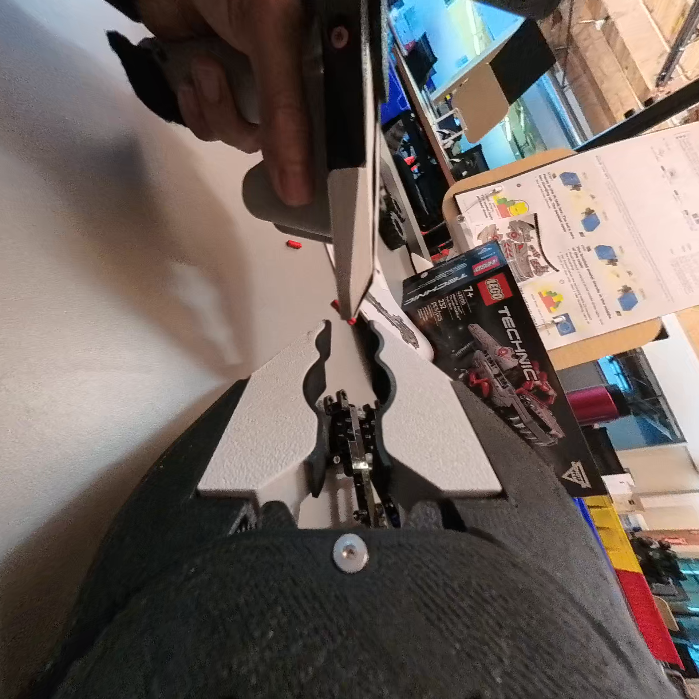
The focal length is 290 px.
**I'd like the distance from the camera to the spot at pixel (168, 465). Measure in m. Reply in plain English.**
The camera sees the spot at pixel (168, 465) at a depth of 0.068 m.

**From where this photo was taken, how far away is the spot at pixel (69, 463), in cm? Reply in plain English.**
The spot at pixel (69, 463) lies at roughly 9.8 cm from the camera.

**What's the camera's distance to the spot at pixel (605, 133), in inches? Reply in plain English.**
The spot at pixel (605, 133) has a depth from the camera of 27.6 in.

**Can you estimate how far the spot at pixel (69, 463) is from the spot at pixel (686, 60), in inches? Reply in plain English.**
As the crow flies, the spot at pixel (686, 60) to the spot at pixel (69, 463) is 250.9 in.

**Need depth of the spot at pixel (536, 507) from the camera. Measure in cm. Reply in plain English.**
The distance between the lens and the spot at pixel (536, 507) is 6.0 cm.

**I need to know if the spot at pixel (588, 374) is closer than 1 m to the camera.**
no

